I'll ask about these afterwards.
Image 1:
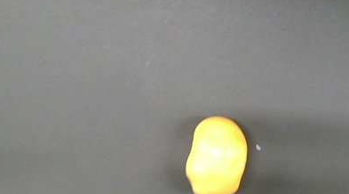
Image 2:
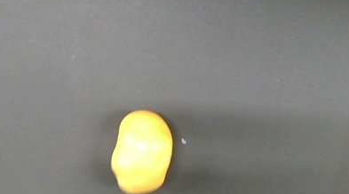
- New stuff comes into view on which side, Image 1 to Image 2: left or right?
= right
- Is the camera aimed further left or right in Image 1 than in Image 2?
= left
